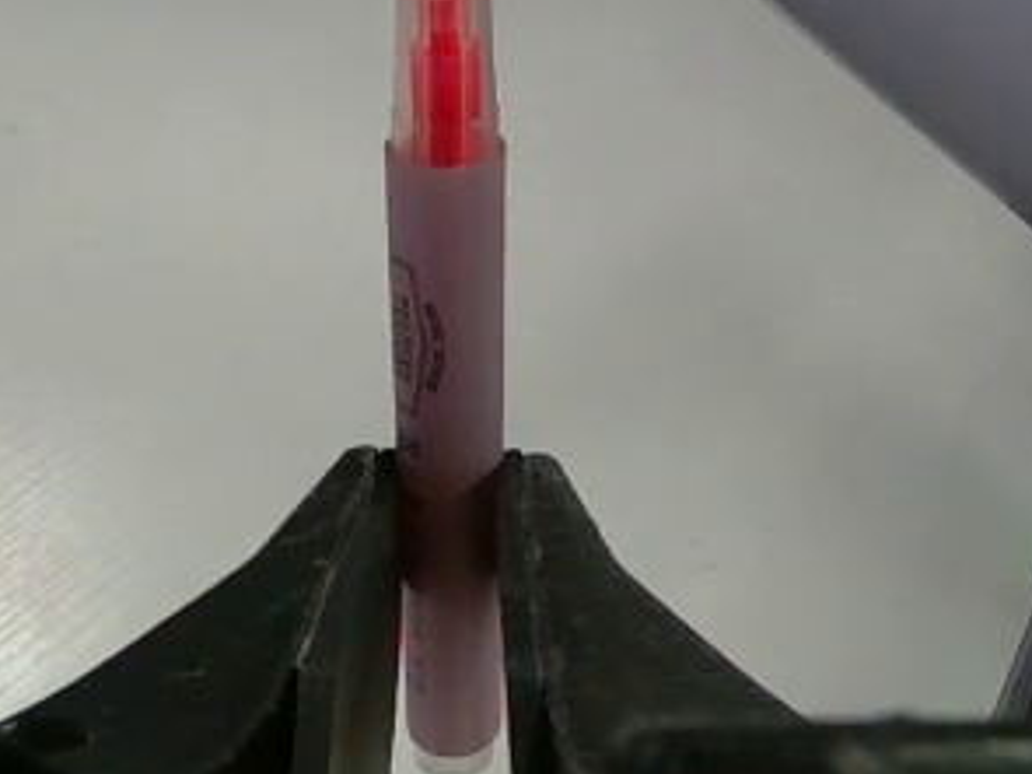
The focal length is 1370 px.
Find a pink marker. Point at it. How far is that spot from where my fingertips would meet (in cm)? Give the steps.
Where the fingertips would meet: pixel (449, 477), depth ≈ 14.9 cm
Pink marker: pixel (442, 159), depth ≈ 11.8 cm
Forward = object depth - fingertip depth = 11.8 - 14.9 = -3.1 cm
Right of the fingertips ≈ 0.1 cm
Down from the fingertips ≈ -3.1 cm
Distance = sqrt(forward^2 + right^2 + down^2) = sqrt((-3.1)^2 + 0.1^2 + (-3.1)^2) = 4.4 cm
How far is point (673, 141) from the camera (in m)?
0.590
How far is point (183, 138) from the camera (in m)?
0.447
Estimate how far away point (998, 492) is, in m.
0.535
